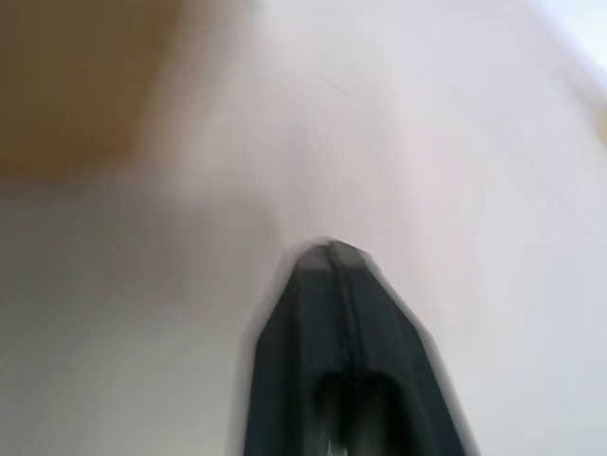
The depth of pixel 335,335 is 6.1cm.
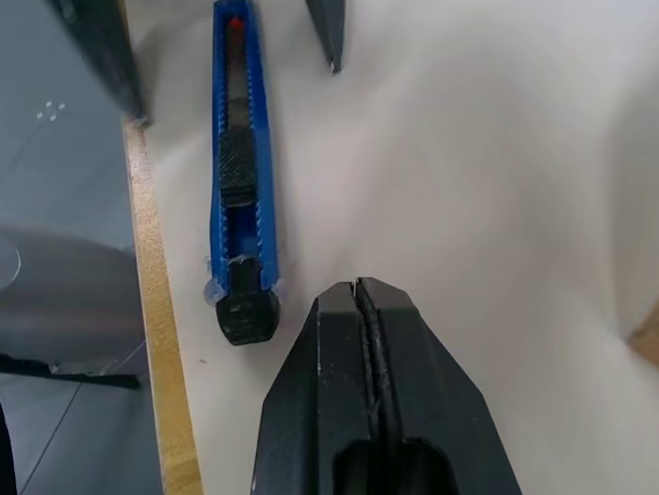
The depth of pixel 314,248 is 11.5cm.
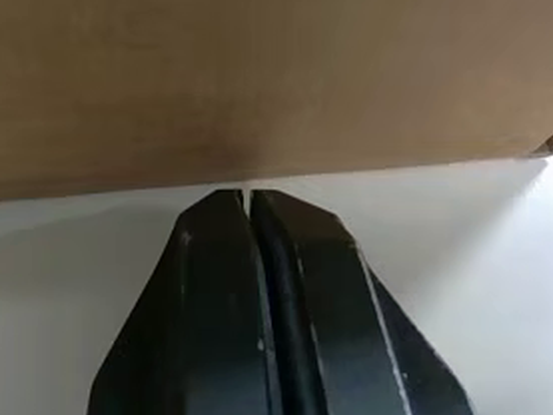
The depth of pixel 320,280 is 7.2cm.
